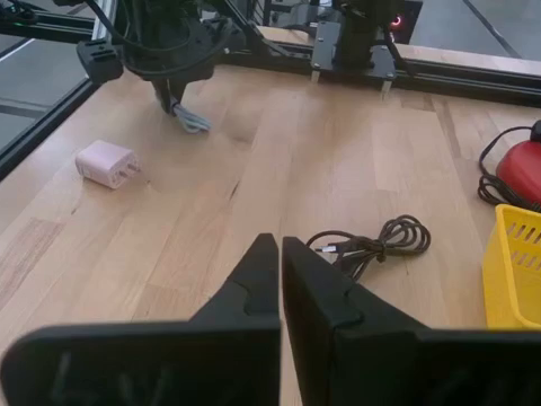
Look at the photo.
Operator: Looking at this photo, what's the depth of the spot at pixel (114, 133), in inches? Round it. Number only.
Robot: 17
Operator: Compared with the spot at pixel (349, 319), is the spot at pixel (148, 160) closer to the camera?
Robot: no
Operator: How far into the scene is the spot at pixel (143, 236), counting from the camera, in inches? Round it. Number only.
Robot: 12
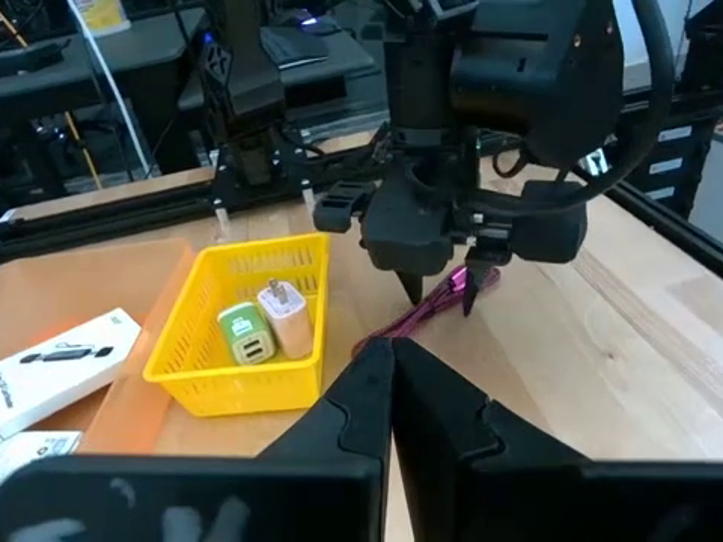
Operator: Looking at this photo, what's the depth of the spot at pixel (199, 279), in inches? Round it. Number only.
Robot: 15
Operator: Compared with the spot at pixel (145, 73), is the spot at pixel (274, 473) closer to the camera?
Robot: yes
Operator: How far into the scene is the spot at pixel (451, 250), counting from the camera, in inches? Round it. Number only.
Robot: 11
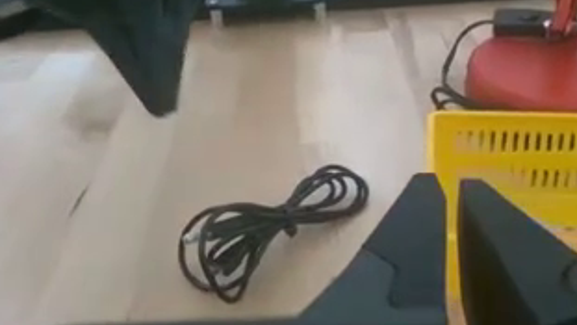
Operator: Looking at this photo, what's the depth of the spot at pixel (303, 0), in inches? Round it. Number only.
Robot: 25
Operator: Compared with the spot at pixel (173, 175), is the spot at pixel (440, 238) closer to the camera?
Robot: yes
Operator: How far into the scene is the spot at pixel (240, 39), counting from the camera, in inches? Round it. Number only.
Robot: 24
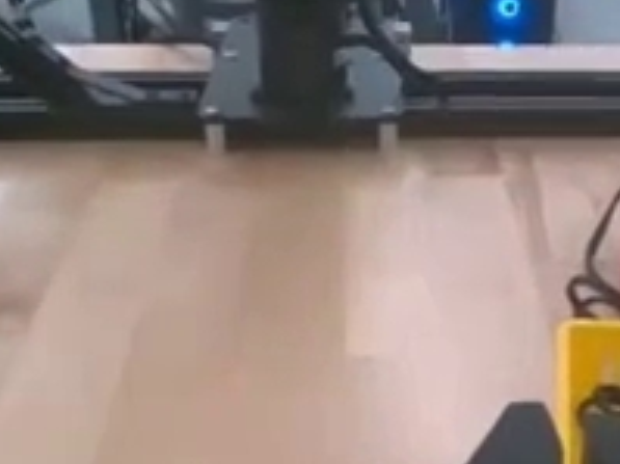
Operator: Looking at this photo, what's the depth of the spot at pixel (353, 381), in inches? Round it. Number only.
Robot: 17
Operator: Compared with the spot at pixel (73, 281), is the spot at pixel (126, 129) closer to the camera?
Robot: no
Operator: How far into the scene is the spot at pixel (138, 203), counting from the camera, in inches? Round it. Number only.
Robot: 23
